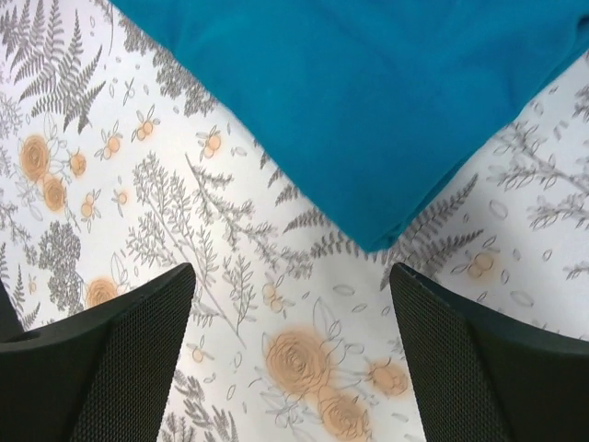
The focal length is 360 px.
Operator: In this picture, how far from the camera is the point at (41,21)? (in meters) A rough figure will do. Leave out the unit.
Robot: 0.31
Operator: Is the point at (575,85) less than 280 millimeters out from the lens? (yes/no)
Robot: Yes
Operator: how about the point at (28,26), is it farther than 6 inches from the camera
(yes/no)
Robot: Yes
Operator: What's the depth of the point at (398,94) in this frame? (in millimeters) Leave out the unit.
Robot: 176
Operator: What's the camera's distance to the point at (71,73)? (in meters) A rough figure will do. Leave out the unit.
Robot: 0.29
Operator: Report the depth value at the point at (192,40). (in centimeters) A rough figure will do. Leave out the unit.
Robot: 23
